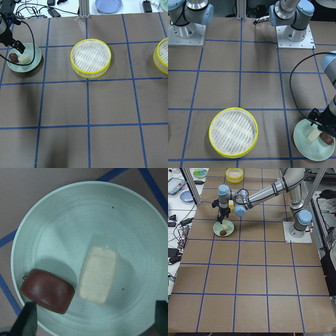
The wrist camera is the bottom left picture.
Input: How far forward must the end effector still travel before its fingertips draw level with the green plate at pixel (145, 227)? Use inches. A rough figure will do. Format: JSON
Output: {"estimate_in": 3}
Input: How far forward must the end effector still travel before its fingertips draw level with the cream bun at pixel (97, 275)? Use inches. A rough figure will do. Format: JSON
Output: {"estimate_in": 2}
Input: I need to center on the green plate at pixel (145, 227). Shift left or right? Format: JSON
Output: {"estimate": "right"}
